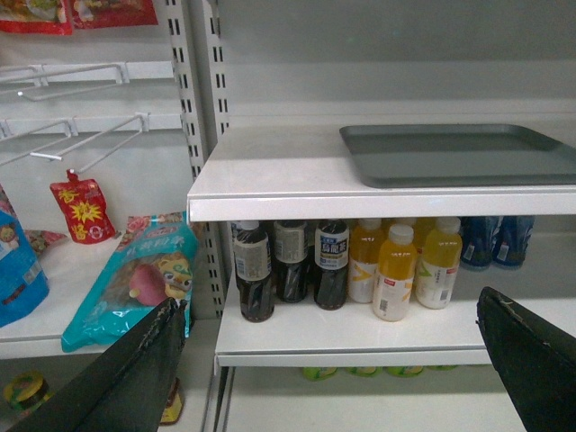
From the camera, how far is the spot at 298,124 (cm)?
77.4 cm.
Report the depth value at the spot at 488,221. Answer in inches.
29.7 in.
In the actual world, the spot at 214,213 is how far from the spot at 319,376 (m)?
0.560 m.
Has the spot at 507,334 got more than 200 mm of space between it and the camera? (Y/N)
N.
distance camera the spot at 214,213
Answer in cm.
47.9 cm.
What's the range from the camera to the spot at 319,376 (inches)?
33.8 in.
